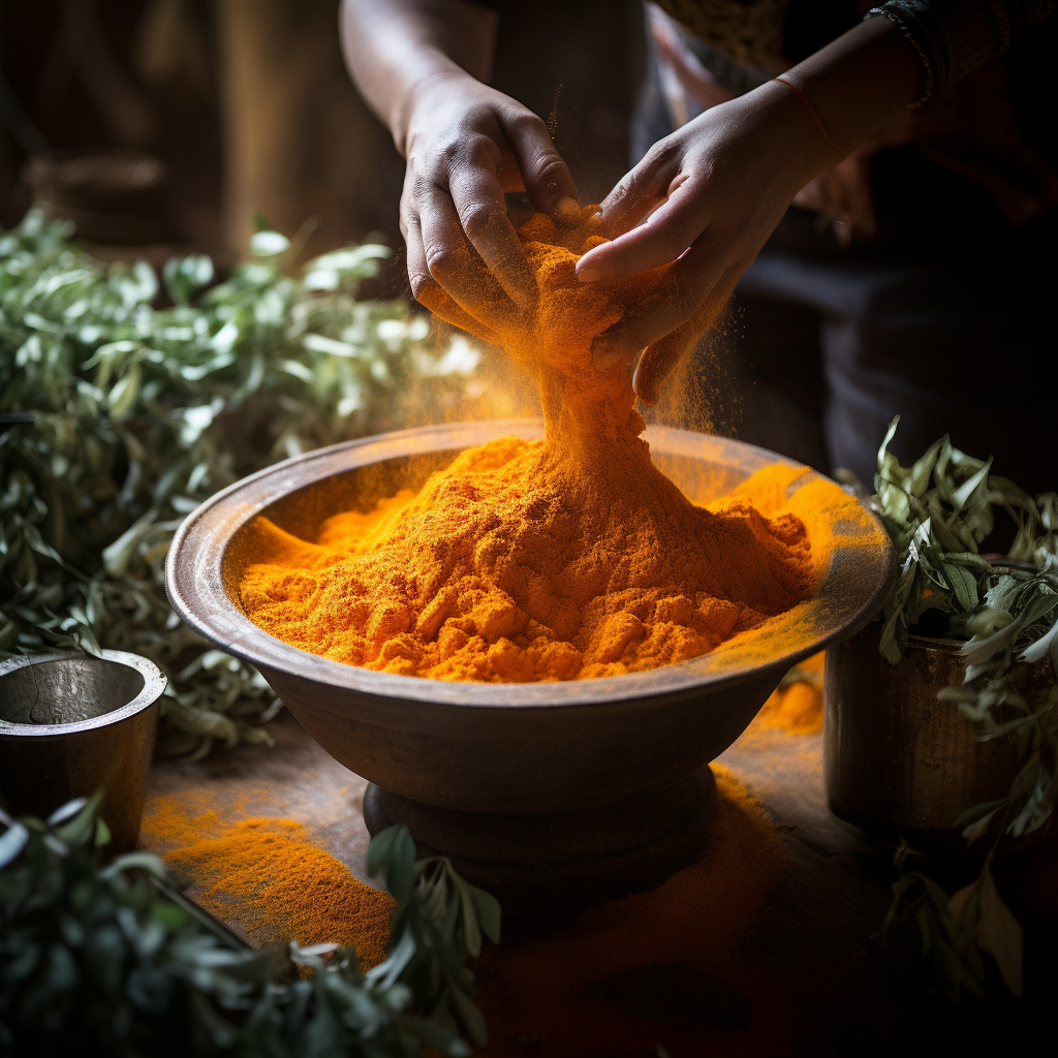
object length the red thread bracelet at x=811, y=113 (metres) = 0.053
the stone bowl at x=521, y=743 depth (from camera) (metres) = 0.709
the bowl pedestal base at x=561, y=845 long side (metres) = 0.173
